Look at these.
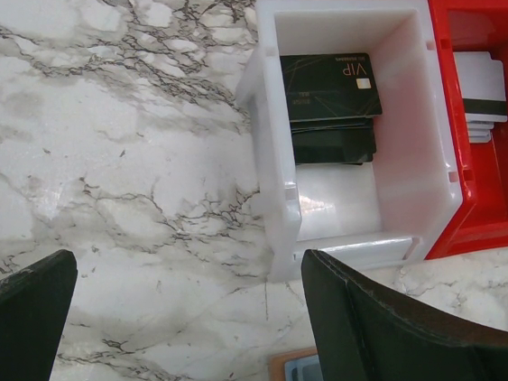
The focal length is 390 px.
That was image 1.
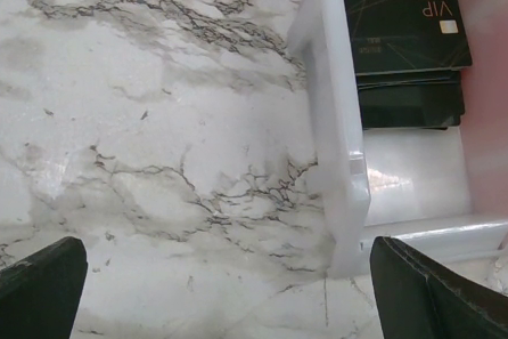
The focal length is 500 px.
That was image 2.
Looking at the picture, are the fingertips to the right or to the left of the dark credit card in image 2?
Left
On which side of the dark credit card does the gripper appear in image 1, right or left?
Left
